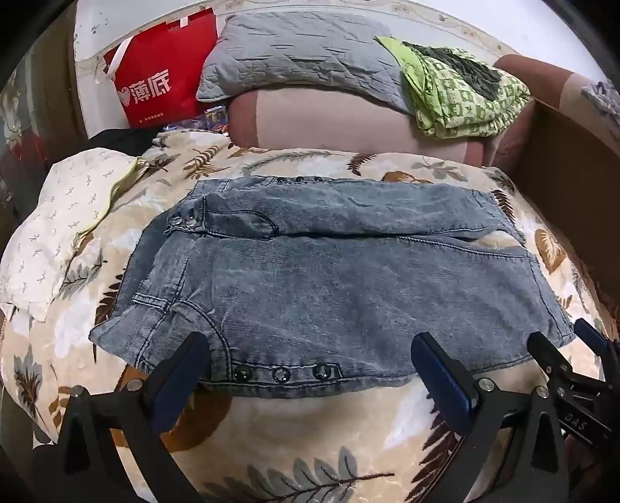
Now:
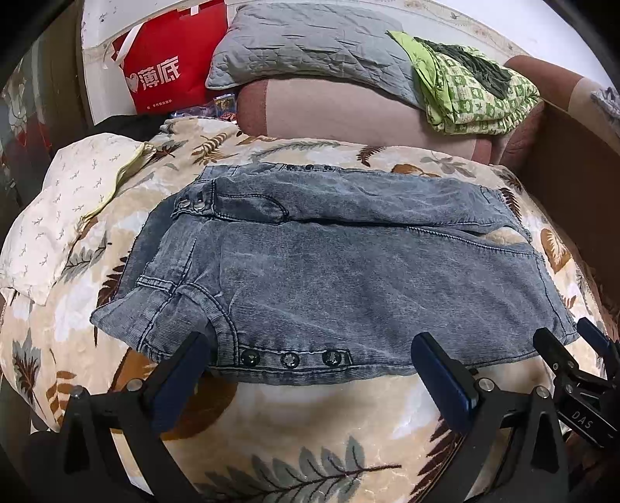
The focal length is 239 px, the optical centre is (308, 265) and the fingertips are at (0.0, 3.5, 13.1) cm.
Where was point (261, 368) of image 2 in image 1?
[253, 383]
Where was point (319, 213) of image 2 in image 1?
[308, 227]
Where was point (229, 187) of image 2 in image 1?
[219, 204]
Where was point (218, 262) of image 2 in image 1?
[210, 280]
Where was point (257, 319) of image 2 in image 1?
[249, 335]
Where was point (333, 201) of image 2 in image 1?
[322, 215]
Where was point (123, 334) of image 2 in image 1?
[121, 352]
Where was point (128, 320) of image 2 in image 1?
[125, 338]
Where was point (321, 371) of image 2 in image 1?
[311, 385]
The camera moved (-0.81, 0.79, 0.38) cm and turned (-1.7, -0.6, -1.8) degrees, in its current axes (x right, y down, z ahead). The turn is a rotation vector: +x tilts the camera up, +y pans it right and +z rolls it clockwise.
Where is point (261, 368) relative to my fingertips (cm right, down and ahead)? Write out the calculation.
Same point in image 1: (253, 383)
Lens distortion: too large to triangulate
Depth ≈ 16.3 cm
Right of the camera ≈ -3.5 cm
Down from the camera ≈ 7.7 cm
From the fingertips = (right, down, depth) − fingertips = (-3.5, 7.7, 16.3) − (0.0, 3.5, 13.1) = (-3.5, 4.2, 3.2) cm
Between the fingers? no
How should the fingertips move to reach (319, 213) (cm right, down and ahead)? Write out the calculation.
Same point in image 1: (308, 227)
Lens distortion: small
Without the rotation = (308, 227) rotated by (1.7, 0.6, 1.8) degrees = (312, 220)
Disparity in x = 312 − 319 = -7 px, too small to triangulate
Depth ≈ 27.2 cm
Right of the camera ≈ 1.2 cm
Down from the camera ≈ -6.1 cm
From the fingertips = (right, down, depth) − fingertips = (1.2, -6.1, 27.2) − (0.0, 3.5, 13.1) = (1.2, -9.6, 14.1) cm
Between the fingers? no
